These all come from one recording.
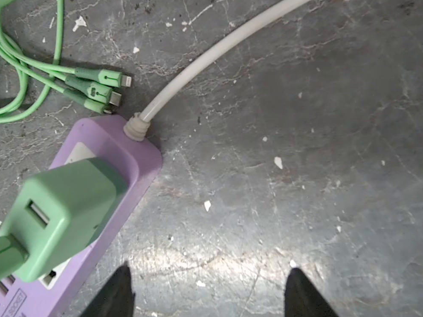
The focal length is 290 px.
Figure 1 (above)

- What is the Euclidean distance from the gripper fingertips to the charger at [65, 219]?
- Roughly 2.4 in
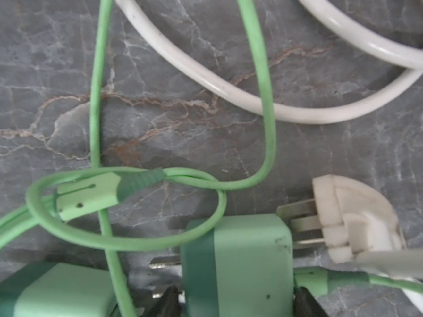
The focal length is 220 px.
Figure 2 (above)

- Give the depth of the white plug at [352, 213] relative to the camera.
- Roughly 3.2 in
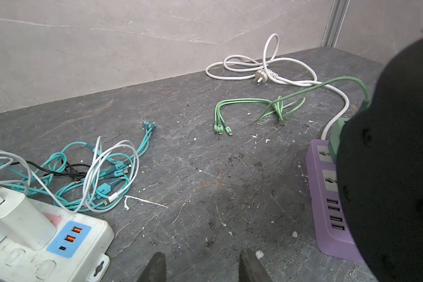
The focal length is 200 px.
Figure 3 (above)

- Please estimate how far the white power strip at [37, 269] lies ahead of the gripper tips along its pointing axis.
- Roughly 2.7 in
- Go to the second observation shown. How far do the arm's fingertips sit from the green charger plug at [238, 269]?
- Roughly 0.7 in
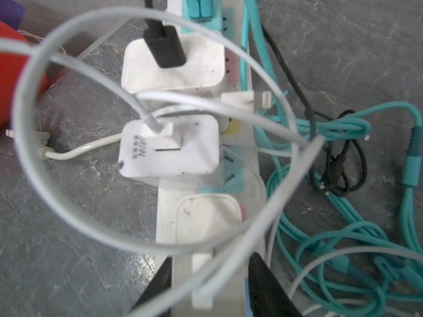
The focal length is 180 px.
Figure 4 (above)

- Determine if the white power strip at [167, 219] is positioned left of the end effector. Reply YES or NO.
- YES
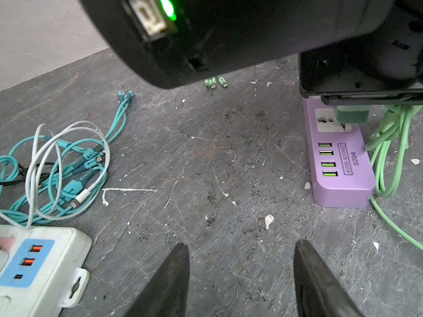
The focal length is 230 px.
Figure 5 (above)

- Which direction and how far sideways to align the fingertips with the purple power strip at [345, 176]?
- Right by 3.6 in
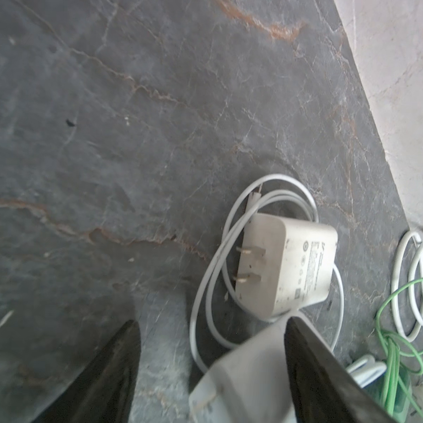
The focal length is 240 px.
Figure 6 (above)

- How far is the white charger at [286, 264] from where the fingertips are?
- Roughly 1.9 in
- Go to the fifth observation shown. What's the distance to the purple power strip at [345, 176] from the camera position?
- Roughly 8.0 in
